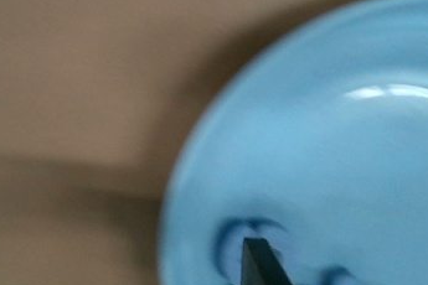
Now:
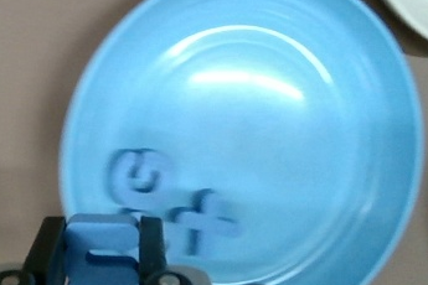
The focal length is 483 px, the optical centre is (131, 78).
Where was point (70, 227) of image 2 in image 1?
on the gripper
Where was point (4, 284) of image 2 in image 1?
on the gripper
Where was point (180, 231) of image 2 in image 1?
out of view
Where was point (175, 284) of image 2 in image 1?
on the gripper
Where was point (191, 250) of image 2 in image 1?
out of view
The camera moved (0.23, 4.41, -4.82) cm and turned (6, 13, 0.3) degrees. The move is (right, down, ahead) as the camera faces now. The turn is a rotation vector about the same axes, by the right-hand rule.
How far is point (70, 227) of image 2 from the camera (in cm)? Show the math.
Same point in image 1: it moves with the camera, so can't triangulate
Estimated depth: about 14.6 cm
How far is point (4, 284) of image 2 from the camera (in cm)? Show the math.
Same point in image 1: it moves with the camera, so can't triangulate
Estimated depth: about 11.6 cm
